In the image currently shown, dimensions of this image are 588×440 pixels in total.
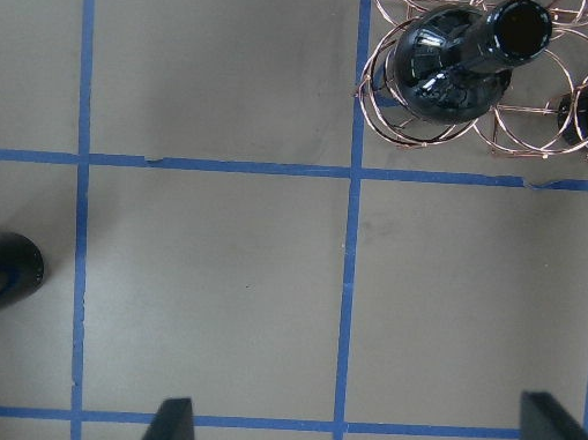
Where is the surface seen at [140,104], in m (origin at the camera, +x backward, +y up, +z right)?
(-0.483, 0.103, -0.137)

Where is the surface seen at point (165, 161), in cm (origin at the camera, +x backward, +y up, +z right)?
(-48.7, 5.3, -11.5)

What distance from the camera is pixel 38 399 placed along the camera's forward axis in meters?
0.512

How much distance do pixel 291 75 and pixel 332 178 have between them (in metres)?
0.099

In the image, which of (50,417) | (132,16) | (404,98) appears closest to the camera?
(404,98)

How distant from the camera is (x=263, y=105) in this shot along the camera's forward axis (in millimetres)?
481

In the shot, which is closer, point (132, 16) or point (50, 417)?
point (132, 16)

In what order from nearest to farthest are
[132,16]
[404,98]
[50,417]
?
[404,98] < [132,16] < [50,417]

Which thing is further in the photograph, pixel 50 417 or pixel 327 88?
pixel 50 417

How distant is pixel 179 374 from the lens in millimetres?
507

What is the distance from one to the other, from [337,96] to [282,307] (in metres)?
0.199

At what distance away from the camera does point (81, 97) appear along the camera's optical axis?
483mm

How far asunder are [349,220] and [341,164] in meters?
0.051

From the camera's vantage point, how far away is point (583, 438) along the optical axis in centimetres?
11.7

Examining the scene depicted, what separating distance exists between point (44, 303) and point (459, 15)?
427 millimetres

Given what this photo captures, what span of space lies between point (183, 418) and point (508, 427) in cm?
46.2

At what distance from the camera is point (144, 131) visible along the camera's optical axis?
1.592 ft

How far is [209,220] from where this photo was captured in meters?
0.492

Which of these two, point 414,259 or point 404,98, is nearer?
point 404,98

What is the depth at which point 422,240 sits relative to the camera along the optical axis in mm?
490

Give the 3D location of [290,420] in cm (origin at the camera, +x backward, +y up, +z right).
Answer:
(-51.0, -18.9, -0.3)

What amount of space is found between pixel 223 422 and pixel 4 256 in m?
0.242

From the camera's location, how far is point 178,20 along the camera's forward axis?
0.474 metres
